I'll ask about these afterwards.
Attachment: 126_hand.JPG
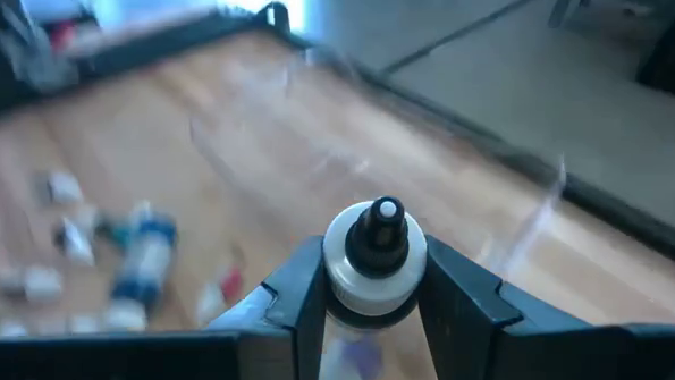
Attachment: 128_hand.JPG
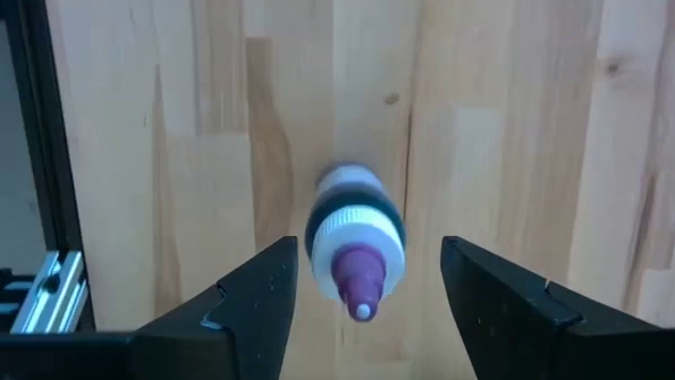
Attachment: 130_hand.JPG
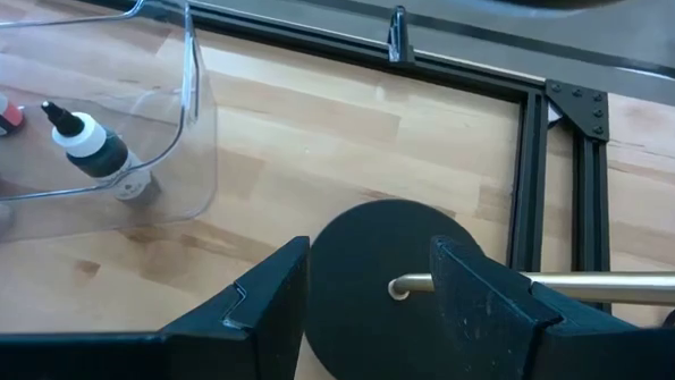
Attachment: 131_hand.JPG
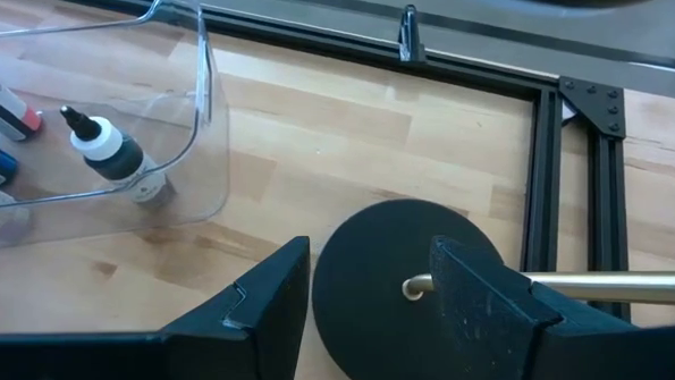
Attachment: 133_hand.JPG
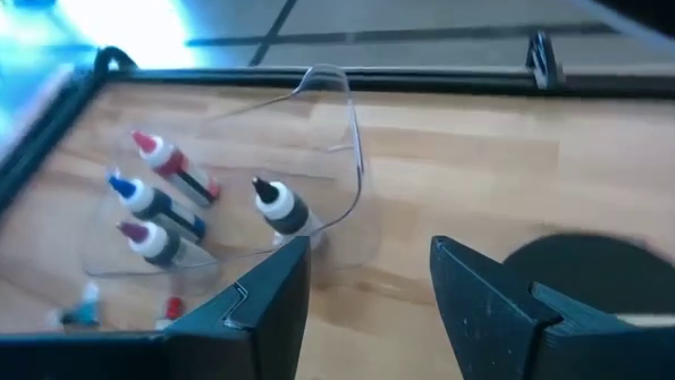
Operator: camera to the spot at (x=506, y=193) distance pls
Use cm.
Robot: 34.1
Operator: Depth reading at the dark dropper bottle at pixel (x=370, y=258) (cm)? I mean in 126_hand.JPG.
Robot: 8.9
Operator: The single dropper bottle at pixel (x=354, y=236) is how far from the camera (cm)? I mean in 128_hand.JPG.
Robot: 11.3
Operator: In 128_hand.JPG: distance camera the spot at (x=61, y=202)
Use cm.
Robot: 20.0
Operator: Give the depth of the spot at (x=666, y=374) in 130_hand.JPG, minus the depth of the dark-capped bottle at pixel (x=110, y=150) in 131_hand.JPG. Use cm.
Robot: -22.1
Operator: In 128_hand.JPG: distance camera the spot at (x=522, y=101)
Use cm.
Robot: 18.4
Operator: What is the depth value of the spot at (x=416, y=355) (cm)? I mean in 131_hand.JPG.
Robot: 25.9
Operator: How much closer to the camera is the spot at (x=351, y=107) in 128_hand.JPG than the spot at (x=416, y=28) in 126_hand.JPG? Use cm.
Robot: 241.7
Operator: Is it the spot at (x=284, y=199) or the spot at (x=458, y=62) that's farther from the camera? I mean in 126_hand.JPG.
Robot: spot at (x=458, y=62)
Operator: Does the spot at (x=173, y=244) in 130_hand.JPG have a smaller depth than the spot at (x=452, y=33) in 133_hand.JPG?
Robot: yes
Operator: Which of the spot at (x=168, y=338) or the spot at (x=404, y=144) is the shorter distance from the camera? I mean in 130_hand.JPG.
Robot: spot at (x=168, y=338)
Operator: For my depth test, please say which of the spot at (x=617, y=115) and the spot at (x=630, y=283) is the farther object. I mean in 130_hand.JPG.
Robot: spot at (x=617, y=115)
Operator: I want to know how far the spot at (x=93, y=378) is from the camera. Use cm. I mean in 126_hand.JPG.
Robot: 3.4
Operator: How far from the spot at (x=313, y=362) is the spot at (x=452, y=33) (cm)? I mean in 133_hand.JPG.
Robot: 186.2
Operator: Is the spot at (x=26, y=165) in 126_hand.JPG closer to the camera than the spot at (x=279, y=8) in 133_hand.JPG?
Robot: yes
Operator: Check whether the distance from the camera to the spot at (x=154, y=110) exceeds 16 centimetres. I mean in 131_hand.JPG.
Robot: yes
